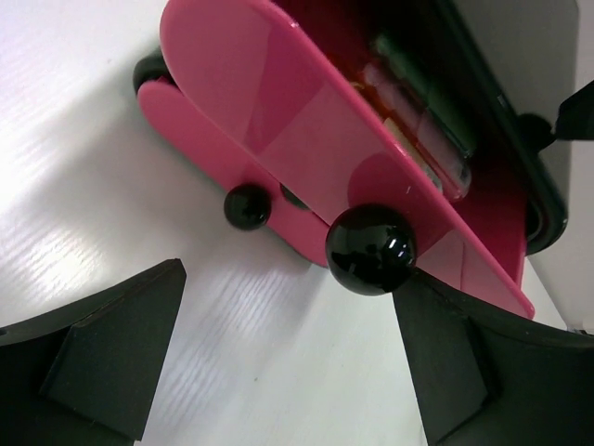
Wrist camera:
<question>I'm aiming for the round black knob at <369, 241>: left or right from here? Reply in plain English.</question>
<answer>Right, no doubt.</answer>
